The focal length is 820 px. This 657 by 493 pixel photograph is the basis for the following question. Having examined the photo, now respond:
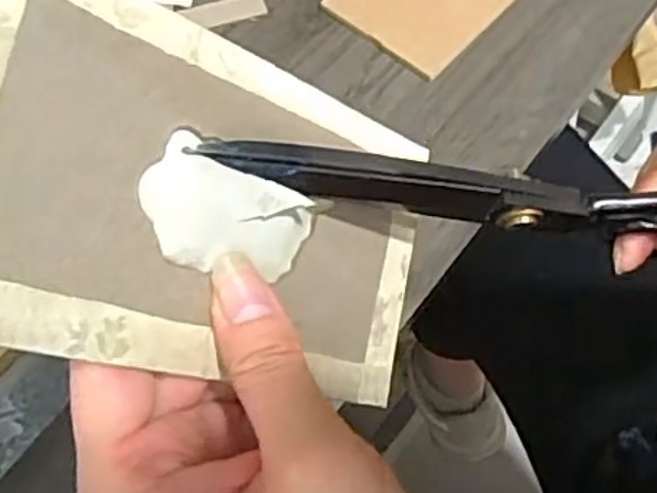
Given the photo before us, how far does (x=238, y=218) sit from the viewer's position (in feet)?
0.74

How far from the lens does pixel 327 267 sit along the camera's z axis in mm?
251

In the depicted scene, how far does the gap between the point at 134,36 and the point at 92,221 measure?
0.05 meters

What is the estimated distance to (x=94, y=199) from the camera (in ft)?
0.64

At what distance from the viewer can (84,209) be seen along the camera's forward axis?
192 mm

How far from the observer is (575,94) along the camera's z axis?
0.47 metres

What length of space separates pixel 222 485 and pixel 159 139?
0.09 metres

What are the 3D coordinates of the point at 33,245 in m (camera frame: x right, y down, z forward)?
(-0.065, 0.000, 0.183)

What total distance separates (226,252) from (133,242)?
28 mm

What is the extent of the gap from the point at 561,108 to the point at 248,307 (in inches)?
12.45

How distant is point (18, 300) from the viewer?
18.1 centimetres

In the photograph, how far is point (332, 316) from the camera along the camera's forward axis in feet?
0.83

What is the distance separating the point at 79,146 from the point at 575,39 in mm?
376

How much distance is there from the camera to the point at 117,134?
7.81 inches

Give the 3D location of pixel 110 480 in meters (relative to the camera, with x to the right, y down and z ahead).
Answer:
(-0.049, 0.053, 0.186)

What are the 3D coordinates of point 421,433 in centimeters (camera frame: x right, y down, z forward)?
(10.3, 20.7, 90.0)

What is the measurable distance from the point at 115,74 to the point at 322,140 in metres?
0.07

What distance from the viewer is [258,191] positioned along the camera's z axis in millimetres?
225
